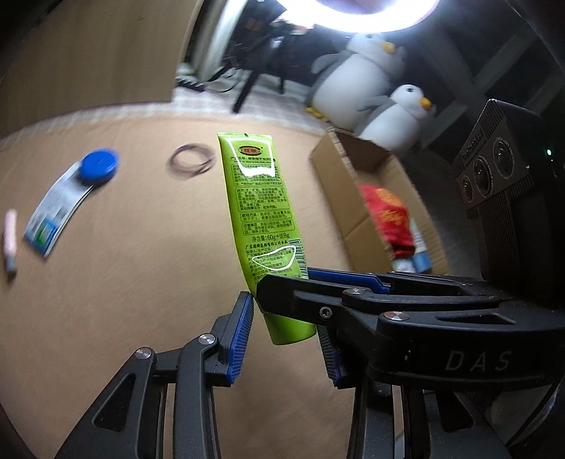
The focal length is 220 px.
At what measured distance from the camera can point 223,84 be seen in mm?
348

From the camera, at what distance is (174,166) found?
22.2 centimetres

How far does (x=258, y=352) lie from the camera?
174 mm

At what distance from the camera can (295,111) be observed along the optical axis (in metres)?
0.409

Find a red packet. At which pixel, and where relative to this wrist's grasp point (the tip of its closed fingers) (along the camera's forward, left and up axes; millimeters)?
[388, 219], offset (126, -137, 61)

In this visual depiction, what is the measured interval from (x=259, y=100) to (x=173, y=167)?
0.870 ft

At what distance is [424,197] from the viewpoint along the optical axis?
50.6 cm

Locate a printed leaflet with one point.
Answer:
(57,208)

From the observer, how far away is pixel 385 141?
35.5 cm

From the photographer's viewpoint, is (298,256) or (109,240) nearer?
(298,256)

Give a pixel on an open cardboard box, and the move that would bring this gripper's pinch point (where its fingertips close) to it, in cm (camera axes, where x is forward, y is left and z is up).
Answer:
(339,184), offset (13.9, -7.4, 10.7)

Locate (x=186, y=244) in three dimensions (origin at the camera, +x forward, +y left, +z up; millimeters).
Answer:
(191, 90, -5)

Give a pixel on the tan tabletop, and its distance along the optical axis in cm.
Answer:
[141, 282], 15.7 cm

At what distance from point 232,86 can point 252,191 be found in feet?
1.229

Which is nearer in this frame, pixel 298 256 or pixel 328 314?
pixel 328 314

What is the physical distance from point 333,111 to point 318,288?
454mm

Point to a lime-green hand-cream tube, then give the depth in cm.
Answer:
[260,201], 13.5 cm

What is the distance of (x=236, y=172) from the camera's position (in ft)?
0.452

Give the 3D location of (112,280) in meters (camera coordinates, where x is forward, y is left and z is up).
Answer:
(0.144, 0.149, -0.035)

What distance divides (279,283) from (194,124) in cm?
28.2

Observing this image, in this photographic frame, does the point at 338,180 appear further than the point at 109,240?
Yes

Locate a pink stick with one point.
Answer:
(11, 233)

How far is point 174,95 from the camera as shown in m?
0.283
